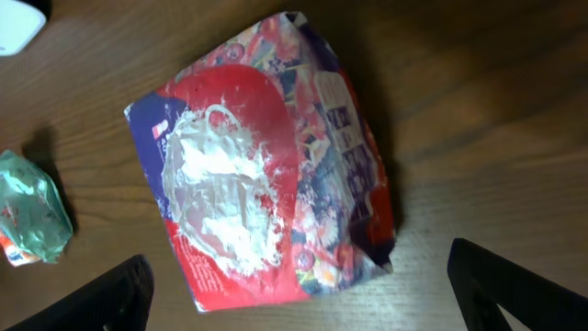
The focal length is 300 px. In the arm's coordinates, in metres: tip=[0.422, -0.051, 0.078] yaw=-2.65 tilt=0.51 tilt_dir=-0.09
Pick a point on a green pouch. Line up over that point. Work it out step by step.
Green pouch: pixel (35, 225)
Spot straight below the gripper: (326, 234)
Offset right in the image: about -0.304 m
Offset up in the image: about -0.057 m (measured in the arm's xy plane; from this camera angle, the point appears above the landing spot)
Image right, in the arm's axes = (cos(yaw), sin(yaw)) = (cos(-2.65), sin(-2.65)) = (-0.882, -0.472)
Image up, in the arm's axes = (-sin(yaw), cos(yaw)) = (0.472, -0.882)
Move = offset right * image right + offset up * image up = -0.304 * (-0.882, -0.472) + (-0.057) * (0.472, -0.882) = (0.241, 0.194) m
Target = tip + move = (0.422, -0.051) + (0.241, 0.194) = (0.663, 0.143) m
Distance to move = sqrt(0.241^2 + 0.194^2) = 0.309 m
Lined up before the move (within 0.02 m)? 0.309 >= 0.02, so no
